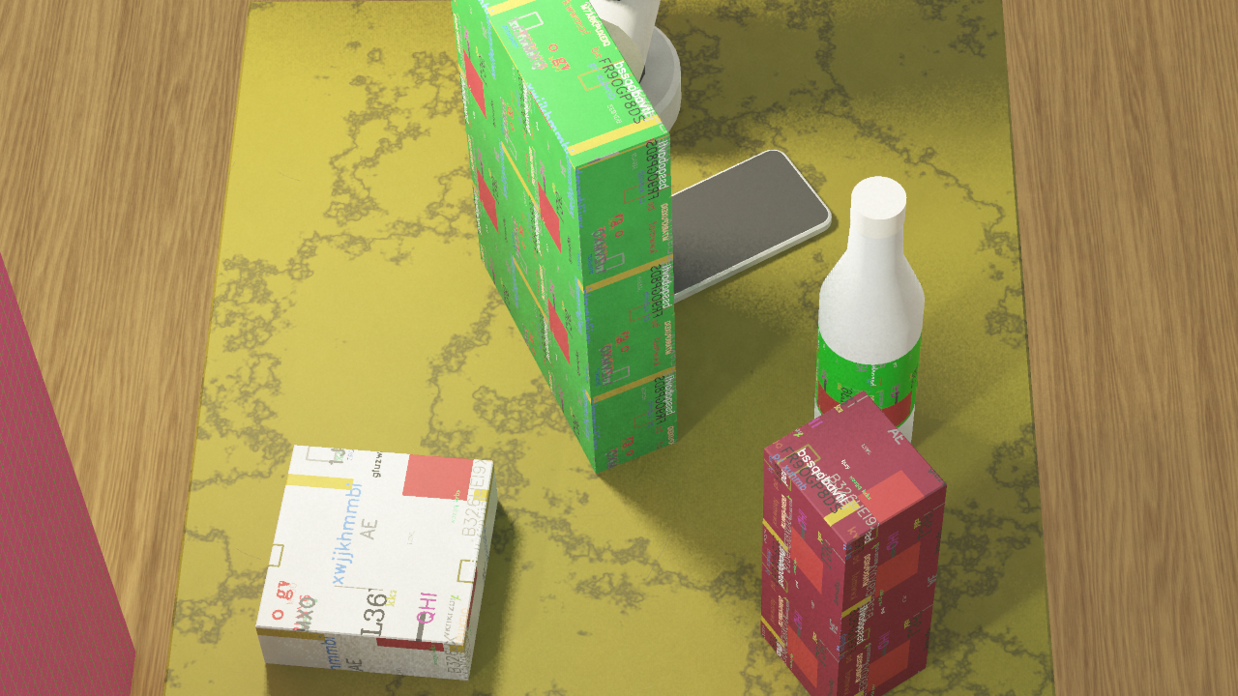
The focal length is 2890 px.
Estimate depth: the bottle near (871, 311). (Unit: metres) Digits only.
1.63

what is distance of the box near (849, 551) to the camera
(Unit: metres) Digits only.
1.50

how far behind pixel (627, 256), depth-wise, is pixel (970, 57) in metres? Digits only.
0.34

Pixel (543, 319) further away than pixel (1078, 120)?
No.

